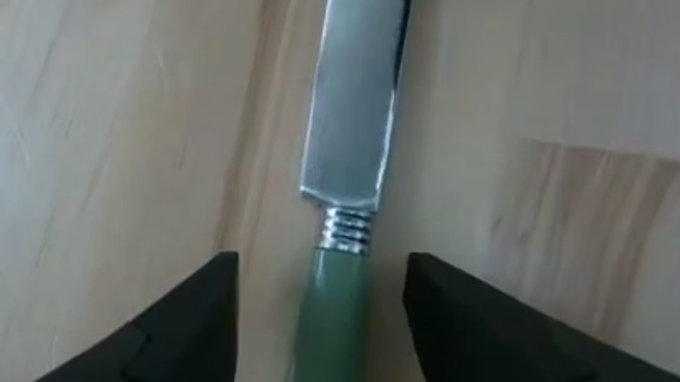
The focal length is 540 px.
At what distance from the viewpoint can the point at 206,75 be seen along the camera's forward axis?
0.386 feet

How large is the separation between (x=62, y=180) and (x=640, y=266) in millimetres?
119

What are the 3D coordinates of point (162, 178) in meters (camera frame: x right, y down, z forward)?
(-0.039, -0.003, 0.114)

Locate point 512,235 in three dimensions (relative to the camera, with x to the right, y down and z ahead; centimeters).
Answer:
(3.2, 0.8, 10.6)

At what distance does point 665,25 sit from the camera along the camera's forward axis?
0.110 metres

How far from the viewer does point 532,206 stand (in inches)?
4.19

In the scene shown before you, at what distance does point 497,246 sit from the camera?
0.106 meters

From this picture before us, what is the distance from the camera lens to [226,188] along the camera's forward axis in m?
0.112

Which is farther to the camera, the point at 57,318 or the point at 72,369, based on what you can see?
the point at 57,318

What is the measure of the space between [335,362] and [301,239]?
0.025m

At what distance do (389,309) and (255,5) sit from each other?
0.072 meters

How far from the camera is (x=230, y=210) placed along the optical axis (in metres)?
0.112

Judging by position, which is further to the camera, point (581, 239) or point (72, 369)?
point (581, 239)

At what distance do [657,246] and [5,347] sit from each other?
132 millimetres

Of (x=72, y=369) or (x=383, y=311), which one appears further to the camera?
(x=383, y=311)

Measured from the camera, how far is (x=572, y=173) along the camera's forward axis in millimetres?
107

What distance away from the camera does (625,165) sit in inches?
4.18

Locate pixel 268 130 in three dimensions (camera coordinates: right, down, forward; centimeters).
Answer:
(-1.5, -1.3, 11.4)

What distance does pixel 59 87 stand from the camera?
4.75 inches

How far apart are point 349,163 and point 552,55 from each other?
0.046m

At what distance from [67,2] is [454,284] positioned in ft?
0.364
